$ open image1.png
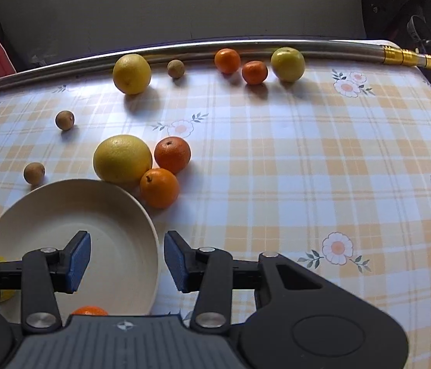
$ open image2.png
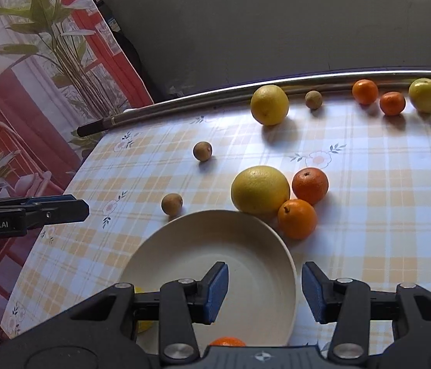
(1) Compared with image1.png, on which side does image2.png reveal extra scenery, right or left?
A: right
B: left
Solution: B
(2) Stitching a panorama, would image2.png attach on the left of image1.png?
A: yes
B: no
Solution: A
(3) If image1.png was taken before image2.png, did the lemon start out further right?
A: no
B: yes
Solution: A
